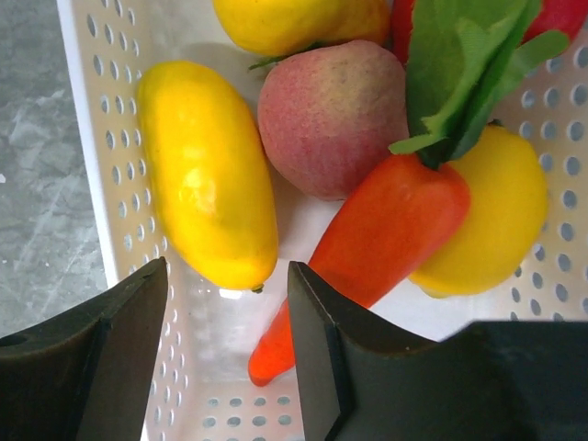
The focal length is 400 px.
After swapping the positions of the red pepper at (564, 20) and the carrot at (400, 216) in an editor, which side of the carrot at (400, 216) is the red pepper at (564, 20) on, right or left? Answer in JSON.
Answer:
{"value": "left"}
Mirror this picture across its horizontal midline: is the red pepper at (564, 20) now right or left of centre? Answer in JSON.
Answer:
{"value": "right"}
If I poke the white slotted basket at (123, 34) on its right side, will it slide toward the centre of the photo? Answer in JSON.
Answer:
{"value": "no"}
Of the two upright gridlines in a rule-of-thirds overlay, which one, right or left, is more distant from the carrot at (400, 216)? Answer in JSON.
Answer:
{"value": "left"}
If the white slotted basket at (123, 34) were pushed directly away from the centre of the photo, which way would it move in the image, right or left? Answer in JSON.
Answer:
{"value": "left"}
Suppose the image is mirrored top-to-bottom; is the red pepper at (564, 20) then positioned lower in it than the carrot at (400, 216)? Answer in JSON.
Answer:
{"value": "yes"}
